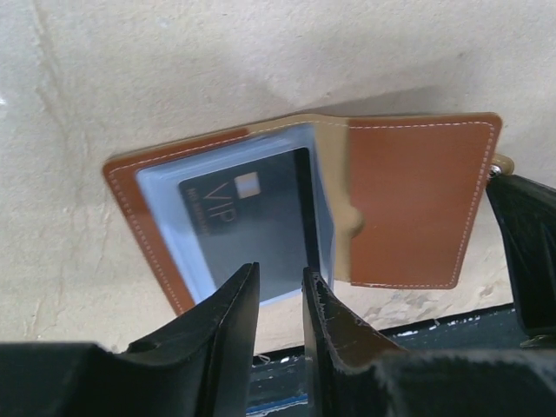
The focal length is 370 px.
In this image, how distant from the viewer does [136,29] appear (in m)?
0.123

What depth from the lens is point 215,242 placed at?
0.560 ft

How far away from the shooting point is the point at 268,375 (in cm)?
27.3

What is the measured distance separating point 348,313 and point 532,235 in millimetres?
133

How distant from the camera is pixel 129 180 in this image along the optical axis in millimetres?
149

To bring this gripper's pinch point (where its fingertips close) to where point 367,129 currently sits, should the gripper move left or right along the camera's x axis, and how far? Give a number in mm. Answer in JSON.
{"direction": "right", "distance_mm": 34}

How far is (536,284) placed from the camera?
0.171 meters

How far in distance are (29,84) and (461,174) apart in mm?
160

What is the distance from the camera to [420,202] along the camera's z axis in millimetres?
161

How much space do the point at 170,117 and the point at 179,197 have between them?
32mm

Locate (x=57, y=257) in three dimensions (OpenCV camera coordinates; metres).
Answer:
(-0.097, 0.022, 0.169)

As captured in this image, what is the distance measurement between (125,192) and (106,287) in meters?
0.062

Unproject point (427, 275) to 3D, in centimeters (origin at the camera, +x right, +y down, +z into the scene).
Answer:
(7.8, 3.5, 18.8)

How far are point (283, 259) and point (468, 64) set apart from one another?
0.408 ft

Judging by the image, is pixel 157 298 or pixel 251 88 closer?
pixel 251 88

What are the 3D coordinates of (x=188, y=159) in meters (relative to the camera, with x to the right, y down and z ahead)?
(-0.035, -0.019, 0.149)

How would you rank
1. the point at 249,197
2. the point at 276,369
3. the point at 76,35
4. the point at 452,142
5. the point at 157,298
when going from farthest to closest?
1. the point at 276,369
2. the point at 157,298
3. the point at 249,197
4. the point at 452,142
5. the point at 76,35

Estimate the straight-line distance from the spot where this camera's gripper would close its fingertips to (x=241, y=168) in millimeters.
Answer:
45

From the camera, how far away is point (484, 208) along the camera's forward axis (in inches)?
8.87

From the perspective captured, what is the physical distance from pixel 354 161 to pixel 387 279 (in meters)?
0.073

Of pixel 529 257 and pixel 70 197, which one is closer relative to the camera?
pixel 70 197

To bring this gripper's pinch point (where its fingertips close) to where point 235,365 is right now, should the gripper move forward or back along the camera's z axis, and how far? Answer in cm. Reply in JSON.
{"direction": "back", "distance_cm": 6.3}

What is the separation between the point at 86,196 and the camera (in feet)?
0.506

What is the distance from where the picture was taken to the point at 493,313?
0.316m

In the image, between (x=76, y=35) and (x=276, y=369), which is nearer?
(x=76, y=35)

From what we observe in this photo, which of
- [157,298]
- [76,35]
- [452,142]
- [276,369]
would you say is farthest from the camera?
[276,369]

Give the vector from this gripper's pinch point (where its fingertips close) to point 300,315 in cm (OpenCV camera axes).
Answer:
(1.4, 4.5, 9.7)
